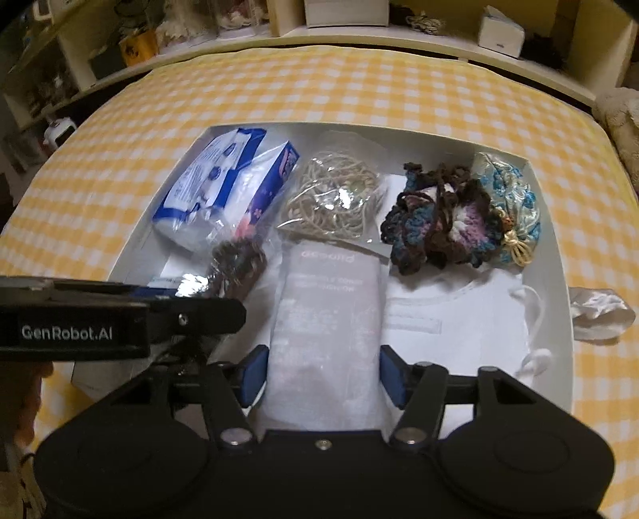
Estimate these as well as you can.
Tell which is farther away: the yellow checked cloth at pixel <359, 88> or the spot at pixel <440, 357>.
the yellow checked cloth at pixel <359, 88>
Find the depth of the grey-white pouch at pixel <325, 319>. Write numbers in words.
fourteen centimetres
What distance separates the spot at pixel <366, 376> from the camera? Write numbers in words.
thirteen centimetres
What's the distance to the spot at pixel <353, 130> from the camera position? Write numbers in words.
twenty-four centimetres
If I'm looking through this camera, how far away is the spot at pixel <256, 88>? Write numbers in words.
thirty-seven centimetres
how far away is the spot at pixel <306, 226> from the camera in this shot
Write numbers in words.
twenty-two centimetres
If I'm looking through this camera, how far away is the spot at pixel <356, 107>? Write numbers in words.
thirty-three centimetres
